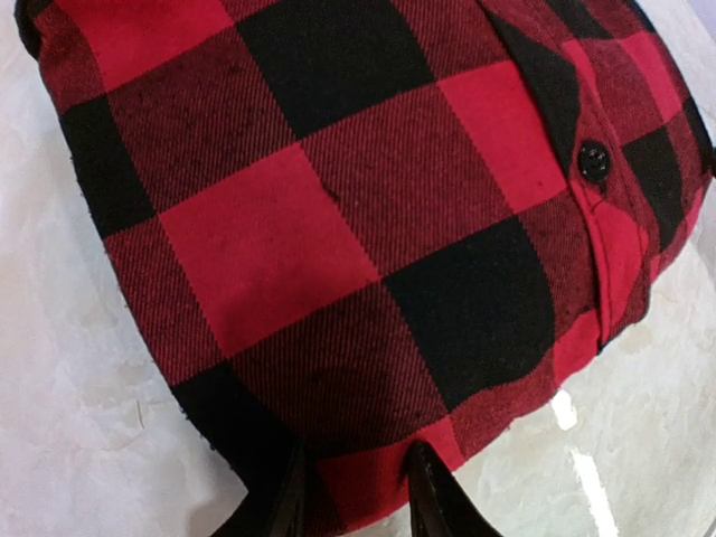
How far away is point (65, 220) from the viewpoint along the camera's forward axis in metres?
0.092

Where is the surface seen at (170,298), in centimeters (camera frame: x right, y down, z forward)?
(-4.2, 0.8, 8.0)

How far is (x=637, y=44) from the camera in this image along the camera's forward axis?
4.63 inches

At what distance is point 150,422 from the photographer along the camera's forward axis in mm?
89

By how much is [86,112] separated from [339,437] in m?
0.106

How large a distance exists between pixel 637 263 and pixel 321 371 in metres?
0.100

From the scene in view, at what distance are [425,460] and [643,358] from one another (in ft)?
0.419

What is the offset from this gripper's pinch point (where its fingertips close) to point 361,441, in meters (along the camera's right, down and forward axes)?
(0.001, -0.010, -0.008)

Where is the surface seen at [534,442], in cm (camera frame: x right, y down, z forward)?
(6.4, 6.4, 11.5)

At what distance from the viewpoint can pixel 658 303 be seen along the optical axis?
143mm

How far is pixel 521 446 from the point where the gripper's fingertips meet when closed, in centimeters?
6.3

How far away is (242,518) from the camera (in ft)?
0.190

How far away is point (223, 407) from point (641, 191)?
140 millimetres

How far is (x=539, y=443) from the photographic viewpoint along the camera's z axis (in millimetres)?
116

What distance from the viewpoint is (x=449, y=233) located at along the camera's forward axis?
8.6 centimetres

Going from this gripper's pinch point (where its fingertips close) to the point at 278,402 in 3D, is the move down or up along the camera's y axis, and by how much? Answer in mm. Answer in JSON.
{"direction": "up", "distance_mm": 21}

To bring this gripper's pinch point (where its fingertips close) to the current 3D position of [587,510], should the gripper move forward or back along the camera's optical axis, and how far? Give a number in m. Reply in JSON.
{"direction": "forward", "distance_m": 0.024}

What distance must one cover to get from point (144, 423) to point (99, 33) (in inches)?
4.43

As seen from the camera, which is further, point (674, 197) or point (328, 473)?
point (674, 197)

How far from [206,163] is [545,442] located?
0.461 feet

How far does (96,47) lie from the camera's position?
7.8 cm

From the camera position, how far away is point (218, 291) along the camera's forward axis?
8.1 centimetres

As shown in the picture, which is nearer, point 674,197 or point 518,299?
point 518,299

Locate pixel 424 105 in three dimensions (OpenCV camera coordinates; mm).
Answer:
(17, -38, 86)
